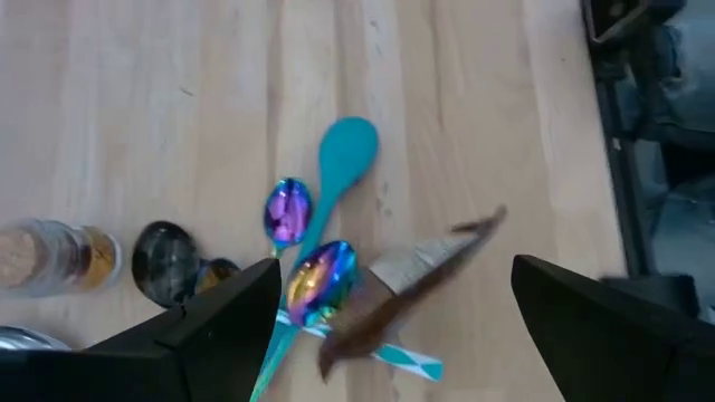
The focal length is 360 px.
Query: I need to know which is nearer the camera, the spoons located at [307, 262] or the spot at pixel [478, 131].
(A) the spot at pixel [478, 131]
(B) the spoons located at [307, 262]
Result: B
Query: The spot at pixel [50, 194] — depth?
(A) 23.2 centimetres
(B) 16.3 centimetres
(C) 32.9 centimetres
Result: A
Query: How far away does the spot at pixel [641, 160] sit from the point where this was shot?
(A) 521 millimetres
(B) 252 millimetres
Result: B
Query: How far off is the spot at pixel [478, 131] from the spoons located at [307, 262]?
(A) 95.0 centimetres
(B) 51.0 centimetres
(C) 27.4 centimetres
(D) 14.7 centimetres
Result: D
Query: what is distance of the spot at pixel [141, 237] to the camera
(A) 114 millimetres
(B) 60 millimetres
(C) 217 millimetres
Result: C
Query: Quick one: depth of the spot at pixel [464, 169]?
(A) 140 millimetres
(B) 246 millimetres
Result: B
